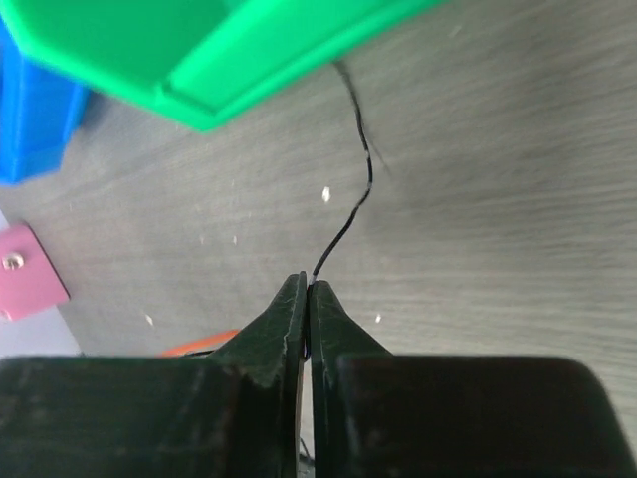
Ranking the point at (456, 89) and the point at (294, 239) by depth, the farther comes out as the point at (294, 239).
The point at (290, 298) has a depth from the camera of 122 mm.
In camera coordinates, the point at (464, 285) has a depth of 161 mm.
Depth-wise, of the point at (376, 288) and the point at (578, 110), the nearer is the point at (578, 110).
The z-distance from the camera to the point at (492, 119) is 130 mm.
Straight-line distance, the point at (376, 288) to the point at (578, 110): 105 mm.
